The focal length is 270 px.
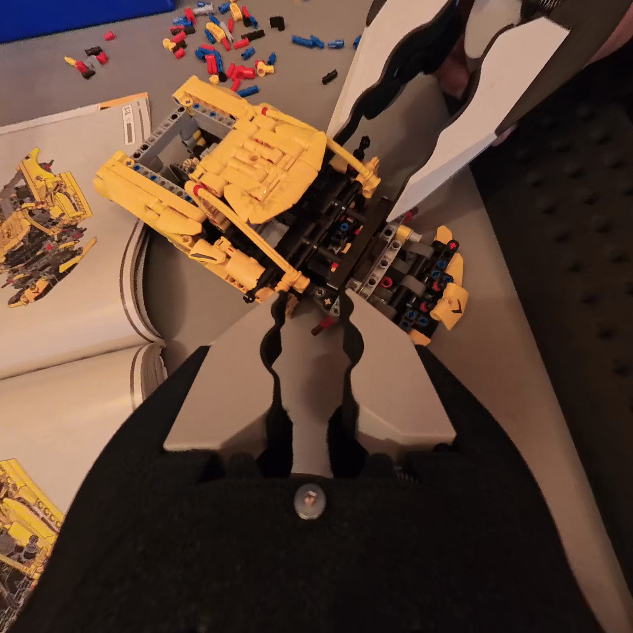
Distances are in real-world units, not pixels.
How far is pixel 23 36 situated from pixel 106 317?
0.39 m

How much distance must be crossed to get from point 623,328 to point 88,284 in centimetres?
33.1

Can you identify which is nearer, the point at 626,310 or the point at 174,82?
the point at 626,310

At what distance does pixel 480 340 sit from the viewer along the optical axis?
18.1cm

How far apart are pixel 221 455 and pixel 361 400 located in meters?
0.04

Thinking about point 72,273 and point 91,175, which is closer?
point 72,273

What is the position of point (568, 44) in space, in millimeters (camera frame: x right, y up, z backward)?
(107, 116, -113)

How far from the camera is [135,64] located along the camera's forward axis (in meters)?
0.28

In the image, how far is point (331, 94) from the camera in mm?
247

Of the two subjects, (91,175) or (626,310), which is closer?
(626,310)

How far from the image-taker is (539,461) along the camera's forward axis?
0.16m

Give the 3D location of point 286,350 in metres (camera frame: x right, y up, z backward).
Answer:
(-0.021, -0.024, -0.188)

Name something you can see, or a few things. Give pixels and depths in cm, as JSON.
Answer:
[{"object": "half-built yellow lego car", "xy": [260, 178], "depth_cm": 14.4}, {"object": "grey table", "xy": [178, 294], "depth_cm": 20.5}, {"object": "blue container", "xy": [68, 15], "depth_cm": 28.3}]

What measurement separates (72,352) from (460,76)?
1.021ft

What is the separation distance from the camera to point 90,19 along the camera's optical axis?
28.9 centimetres

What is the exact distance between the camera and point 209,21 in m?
0.28

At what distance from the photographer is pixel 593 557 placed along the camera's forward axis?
0.479 ft

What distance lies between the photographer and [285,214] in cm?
17.3
